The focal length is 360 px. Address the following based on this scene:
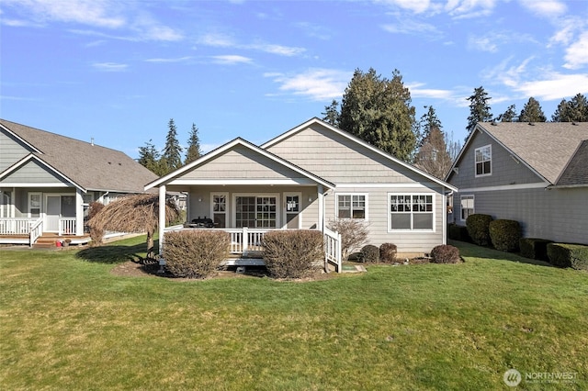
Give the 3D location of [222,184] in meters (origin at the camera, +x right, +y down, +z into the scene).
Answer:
(-2.31, -0.37, 11.54)

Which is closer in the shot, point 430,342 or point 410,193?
point 430,342

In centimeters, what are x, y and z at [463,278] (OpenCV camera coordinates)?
(491, 241, 1031)

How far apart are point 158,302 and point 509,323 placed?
7.32m

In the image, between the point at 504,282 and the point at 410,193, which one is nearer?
the point at 504,282

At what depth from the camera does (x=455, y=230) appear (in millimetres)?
21062

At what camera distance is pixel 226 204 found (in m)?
14.6

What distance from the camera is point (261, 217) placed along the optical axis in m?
14.6

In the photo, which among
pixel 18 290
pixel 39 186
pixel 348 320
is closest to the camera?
pixel 348 320

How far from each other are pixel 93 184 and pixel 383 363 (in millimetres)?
18555

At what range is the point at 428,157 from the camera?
140 ft

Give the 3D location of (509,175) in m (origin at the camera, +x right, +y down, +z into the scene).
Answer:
(10.35, -0.95, 17.12)

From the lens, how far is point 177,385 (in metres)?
4.79

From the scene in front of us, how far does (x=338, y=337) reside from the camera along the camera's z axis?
627cm

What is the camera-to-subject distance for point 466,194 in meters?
21.4

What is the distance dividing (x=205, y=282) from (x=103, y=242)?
37.0 feet

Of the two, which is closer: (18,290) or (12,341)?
(12,341)

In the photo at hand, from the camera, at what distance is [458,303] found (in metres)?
7.90

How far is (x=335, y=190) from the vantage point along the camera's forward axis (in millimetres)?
14781

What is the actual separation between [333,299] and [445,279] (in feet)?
12.8

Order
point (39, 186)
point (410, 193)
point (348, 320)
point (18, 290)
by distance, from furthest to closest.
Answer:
point (39, 186)
point (410, 193)
point (18, 290)
point (348, 320)

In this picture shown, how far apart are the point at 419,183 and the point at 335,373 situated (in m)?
10.9

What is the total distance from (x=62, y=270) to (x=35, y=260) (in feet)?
9.80
